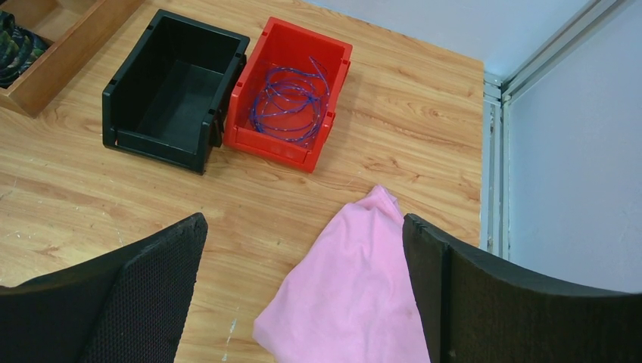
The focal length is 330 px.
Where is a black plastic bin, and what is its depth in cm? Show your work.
Position in the image: (168, 90)
Endpoints: (150, 156), (191, 20)
Span in the image = √((191 - 150)² + (156 - 20)²) = 142 px
True span ≈ 18.1 cm
Depth = focal length × true span / span in the image = 330 × 18.1 / 142 = 42.1 cm
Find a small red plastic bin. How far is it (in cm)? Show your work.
Position in the image: (286, 47)
Endpoints: (265, 157), (308, 30)
Span in the image = √((308 - 265)² + (157 - 30)²) = 134 px
True span ≈ 18.4 cm
Depth = focal length × true span / span in the image = 330 × 18.4 / 134 = 45.3 cm
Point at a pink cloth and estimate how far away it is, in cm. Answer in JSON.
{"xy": [340, 317], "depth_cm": 35.3}
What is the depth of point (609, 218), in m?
0.373
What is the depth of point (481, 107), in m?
0.553
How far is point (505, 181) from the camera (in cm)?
55.1
